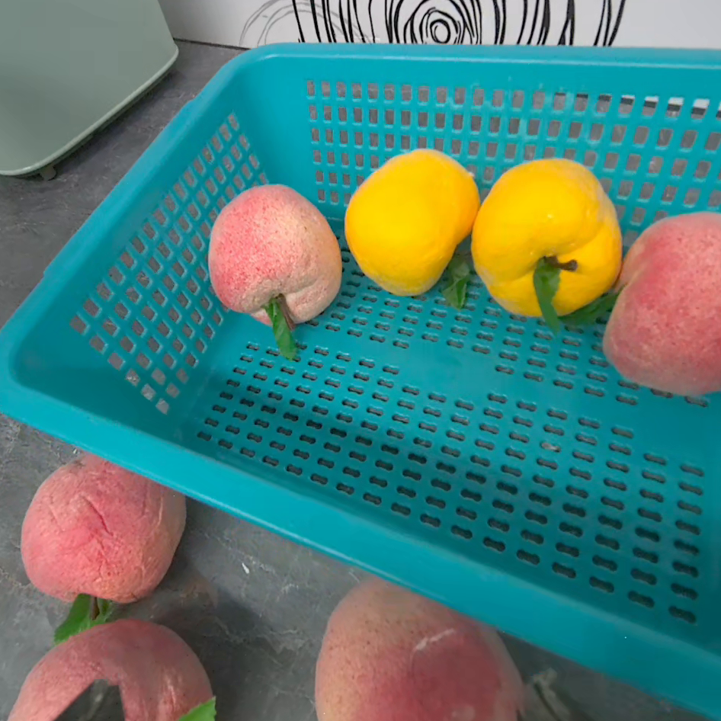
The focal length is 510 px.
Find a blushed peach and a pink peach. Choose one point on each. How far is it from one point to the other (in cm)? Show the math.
Blushed peach: at (101, 522), depth: about 21.7 cm
Pink peach: at (706, 312), depth: about 21.2 cm
Gap across the image: about 26.6 cm
Depth gap = 21.7 - 21.2 = 0.5 cm
Straight-line distance = sqrt(gap across the image^2 + depth gap^2) = sqrt(26.6^2 + 0.5^2) = 26.6 cm
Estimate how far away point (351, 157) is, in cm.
34.5
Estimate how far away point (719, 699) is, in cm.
11.6
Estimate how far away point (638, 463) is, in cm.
24.6
